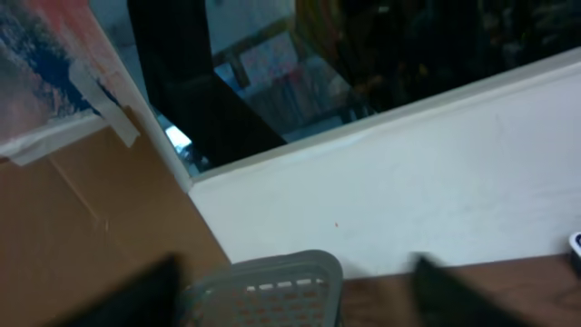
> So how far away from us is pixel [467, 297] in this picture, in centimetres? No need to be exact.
7 centimetres.
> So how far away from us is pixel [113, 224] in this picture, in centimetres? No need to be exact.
58 centimetres.
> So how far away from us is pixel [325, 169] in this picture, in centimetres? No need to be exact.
65 centimetres.
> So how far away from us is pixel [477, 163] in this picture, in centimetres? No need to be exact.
55 centimetres.
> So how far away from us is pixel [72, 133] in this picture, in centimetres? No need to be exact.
56 centimetres.
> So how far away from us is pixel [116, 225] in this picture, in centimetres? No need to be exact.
58 centimetres.
